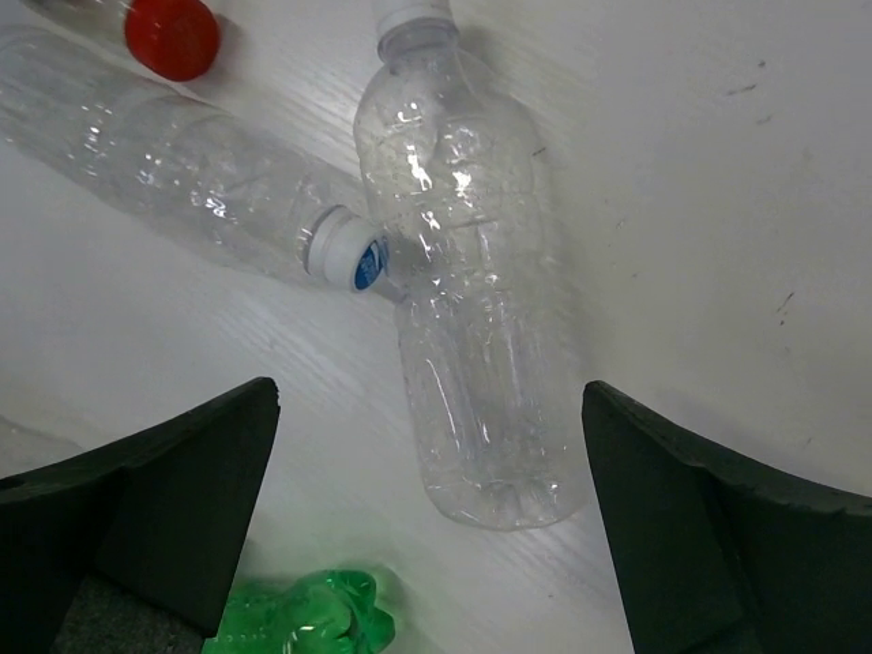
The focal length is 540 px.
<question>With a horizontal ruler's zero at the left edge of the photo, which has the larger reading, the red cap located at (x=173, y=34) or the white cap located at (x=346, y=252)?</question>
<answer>the white cap</answer>
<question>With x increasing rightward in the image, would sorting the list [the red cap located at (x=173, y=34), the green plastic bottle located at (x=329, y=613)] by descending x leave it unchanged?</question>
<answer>no</answer>
